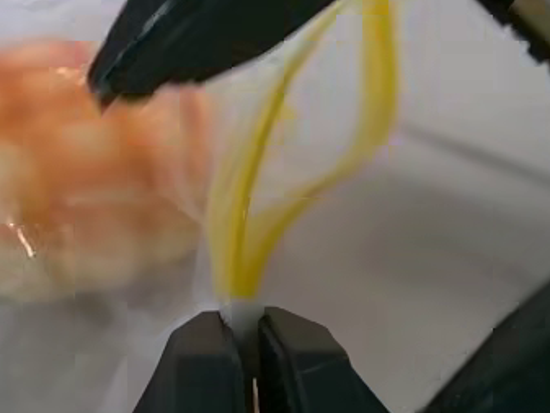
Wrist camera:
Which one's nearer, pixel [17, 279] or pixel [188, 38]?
Pixel [188, 38].
